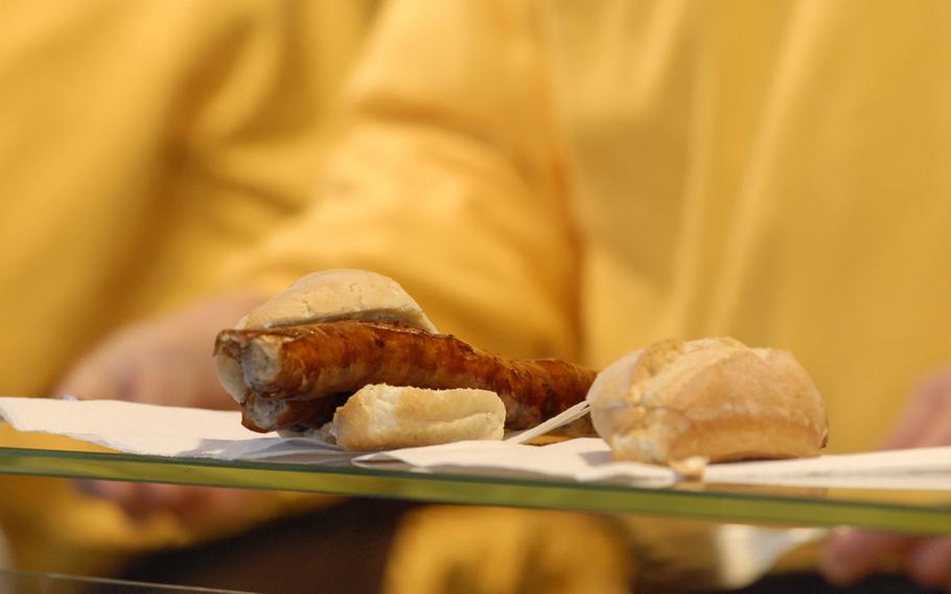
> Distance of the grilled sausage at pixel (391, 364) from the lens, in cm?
Its depth is about 73.0 cm.
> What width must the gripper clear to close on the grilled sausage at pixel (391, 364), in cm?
About 2.4 cm, judging by the image.
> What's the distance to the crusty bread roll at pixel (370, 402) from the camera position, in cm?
Depth: 69.8 cm.
